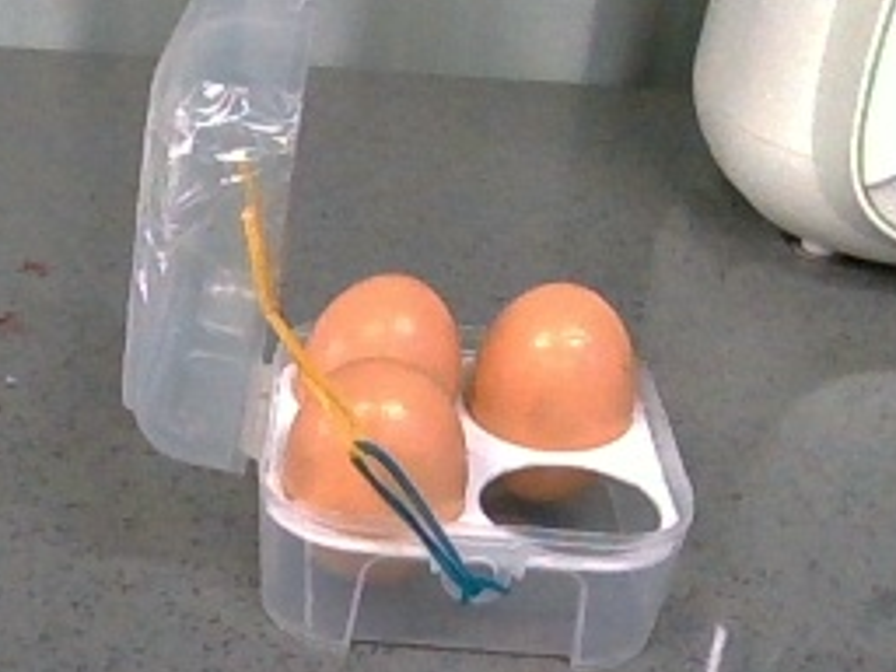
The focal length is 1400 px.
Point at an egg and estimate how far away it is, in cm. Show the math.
Location: (390, 313)
Edges: (322, 313), (455, 341)
Apparent span = √((455 - 322)² + (341 - 313)²) = 136 px
True span ≈ 3.4 cm
Distance = focal length · true span / apparent span = 1400 · 3.4 / 136 = 35.0 cm
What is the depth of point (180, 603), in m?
0.338
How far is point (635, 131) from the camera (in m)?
0.682
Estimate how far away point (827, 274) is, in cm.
53.3
